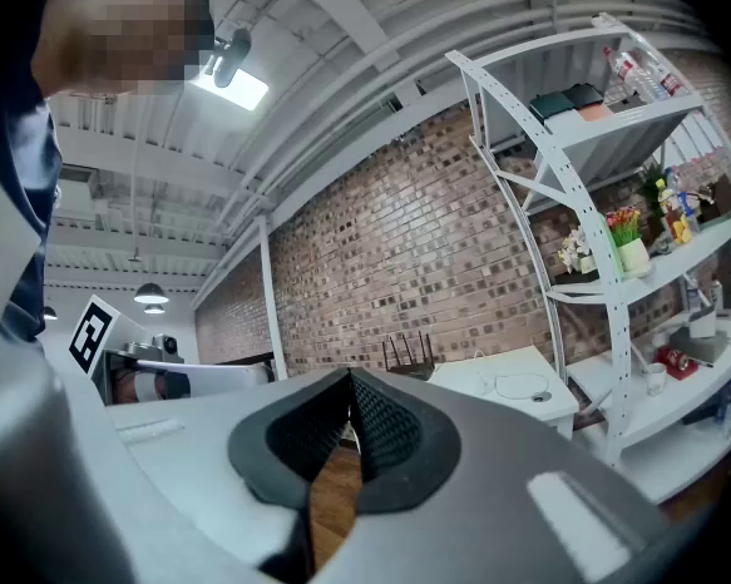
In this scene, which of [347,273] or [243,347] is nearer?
[347,273]

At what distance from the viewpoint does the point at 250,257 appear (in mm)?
2369

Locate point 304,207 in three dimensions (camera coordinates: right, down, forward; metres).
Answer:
(-0.612, -0.846, 1.721)

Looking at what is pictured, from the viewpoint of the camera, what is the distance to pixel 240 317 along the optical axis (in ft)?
8.318

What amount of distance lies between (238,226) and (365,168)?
1.774 m

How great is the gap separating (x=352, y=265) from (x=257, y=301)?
1566 millimetres

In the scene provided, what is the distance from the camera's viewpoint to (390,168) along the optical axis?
47.86 inches

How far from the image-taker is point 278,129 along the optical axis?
4.248ft

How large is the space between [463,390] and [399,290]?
69.9cm

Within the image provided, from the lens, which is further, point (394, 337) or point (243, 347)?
point (243, 347)

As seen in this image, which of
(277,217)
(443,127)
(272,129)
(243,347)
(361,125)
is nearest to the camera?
(443,127)

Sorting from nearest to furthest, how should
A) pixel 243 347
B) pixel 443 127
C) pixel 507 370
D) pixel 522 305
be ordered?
pixel 507 370, pixel 522 305, pixel 443 127, pixel 243 347

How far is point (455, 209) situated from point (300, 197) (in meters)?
1.492

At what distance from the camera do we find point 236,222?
1885 millimetres

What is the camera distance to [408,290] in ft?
3.905

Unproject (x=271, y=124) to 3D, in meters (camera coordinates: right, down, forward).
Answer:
(-0.843, -1.516, 1.222)

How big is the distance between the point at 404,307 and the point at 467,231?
596 mm

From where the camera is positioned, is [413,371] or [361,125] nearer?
[413,371]

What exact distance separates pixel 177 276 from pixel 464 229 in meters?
5.326

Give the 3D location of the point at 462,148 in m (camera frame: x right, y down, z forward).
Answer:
(0.631, -0.893, 0.944)

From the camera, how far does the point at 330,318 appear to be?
1.542m

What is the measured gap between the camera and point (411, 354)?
1.179 meters

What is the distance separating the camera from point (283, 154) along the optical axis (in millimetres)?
1413
